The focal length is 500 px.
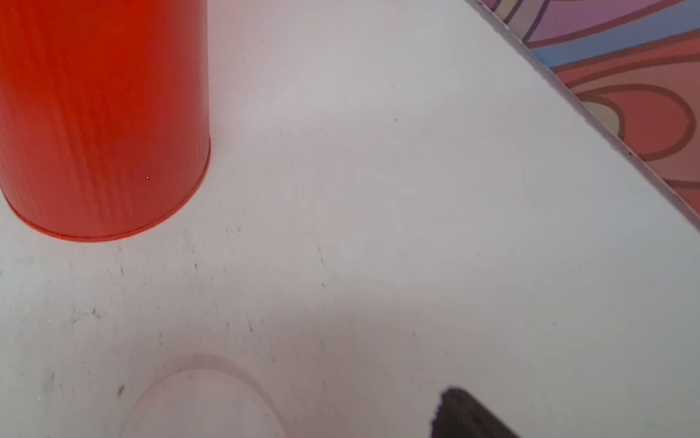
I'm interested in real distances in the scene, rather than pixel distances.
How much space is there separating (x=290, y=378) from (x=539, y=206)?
0.142 meters

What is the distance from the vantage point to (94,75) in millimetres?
145

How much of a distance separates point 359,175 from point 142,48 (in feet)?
0.432

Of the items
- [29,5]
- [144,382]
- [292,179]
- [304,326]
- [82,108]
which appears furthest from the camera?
[292,179]

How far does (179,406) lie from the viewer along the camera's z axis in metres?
0.164

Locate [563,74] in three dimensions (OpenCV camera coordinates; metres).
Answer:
(0.145, -0.100, 0.411)

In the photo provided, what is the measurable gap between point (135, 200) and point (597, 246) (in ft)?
0.650

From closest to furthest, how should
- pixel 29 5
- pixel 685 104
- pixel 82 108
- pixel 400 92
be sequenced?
pixel 29 5, pixel 82 108, pixel 400 92, pixel 685 104

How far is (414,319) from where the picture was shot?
8.63 inches

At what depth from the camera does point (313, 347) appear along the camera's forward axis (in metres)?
0.202

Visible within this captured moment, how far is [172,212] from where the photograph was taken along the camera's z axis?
219 millimetres

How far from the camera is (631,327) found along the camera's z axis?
23.9 centimetres

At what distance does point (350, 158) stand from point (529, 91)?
118 millimetres

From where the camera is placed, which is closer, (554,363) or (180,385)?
(180,385)

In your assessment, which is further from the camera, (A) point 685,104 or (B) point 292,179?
(A) point 685,104

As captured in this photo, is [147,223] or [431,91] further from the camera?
[431,91]

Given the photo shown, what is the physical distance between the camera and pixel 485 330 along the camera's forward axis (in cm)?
22.4

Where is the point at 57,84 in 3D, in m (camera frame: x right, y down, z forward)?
(-0.093, -0.039, 0.142)

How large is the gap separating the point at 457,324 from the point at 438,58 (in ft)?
0.544

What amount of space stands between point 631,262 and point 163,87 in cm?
20.5

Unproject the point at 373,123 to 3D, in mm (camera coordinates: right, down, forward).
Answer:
(11, -48, 283)

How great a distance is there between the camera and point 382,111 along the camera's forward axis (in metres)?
0.290

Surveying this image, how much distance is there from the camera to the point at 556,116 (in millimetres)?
309
